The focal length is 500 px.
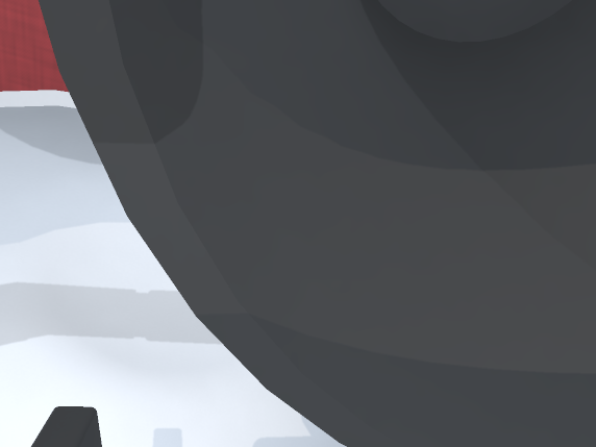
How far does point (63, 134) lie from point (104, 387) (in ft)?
0.362

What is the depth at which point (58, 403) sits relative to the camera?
18.2cm

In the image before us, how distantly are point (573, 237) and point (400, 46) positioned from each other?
5.2cm

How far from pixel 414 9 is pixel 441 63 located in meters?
0.016

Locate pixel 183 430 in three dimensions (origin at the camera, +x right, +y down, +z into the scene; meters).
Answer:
(-0.044, 0.079, 0.189)

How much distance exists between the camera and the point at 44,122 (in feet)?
0.350

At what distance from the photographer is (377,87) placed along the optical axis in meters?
0.077

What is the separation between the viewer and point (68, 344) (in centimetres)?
17.7

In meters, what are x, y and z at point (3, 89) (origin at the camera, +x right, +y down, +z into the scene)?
(-0.077, -0.035, 0.128)

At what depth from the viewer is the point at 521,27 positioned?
0.364 ft

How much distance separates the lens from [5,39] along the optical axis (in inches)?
4.74

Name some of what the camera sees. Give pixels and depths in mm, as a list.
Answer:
- bowl (89,316): 168 mm

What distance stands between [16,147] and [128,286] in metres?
0.058

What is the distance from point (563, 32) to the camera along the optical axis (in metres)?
0.103

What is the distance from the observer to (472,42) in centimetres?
11.3
